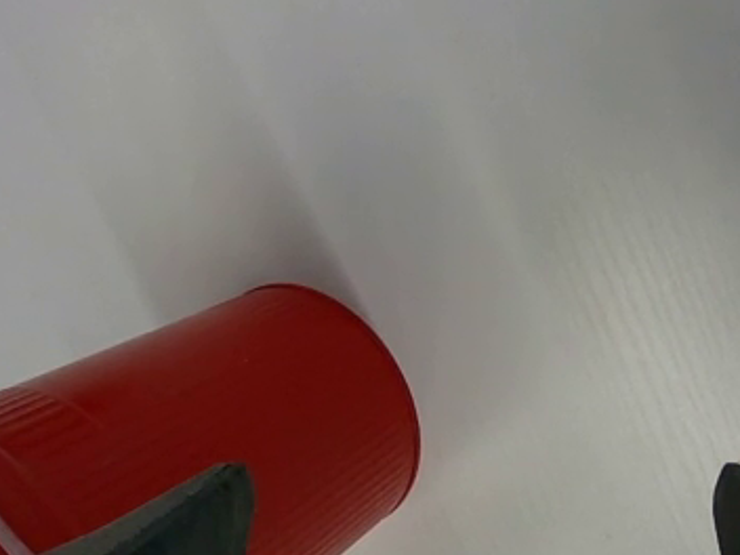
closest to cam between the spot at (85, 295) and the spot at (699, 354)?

The spot at (699, 354)

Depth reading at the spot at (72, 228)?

39.1 cm

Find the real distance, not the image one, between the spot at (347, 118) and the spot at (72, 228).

16.7 cm

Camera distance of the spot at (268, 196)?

31.5 cm

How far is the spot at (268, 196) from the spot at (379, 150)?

5.5 cm

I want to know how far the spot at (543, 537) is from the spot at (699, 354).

9.4 cm

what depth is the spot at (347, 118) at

28.3 cm

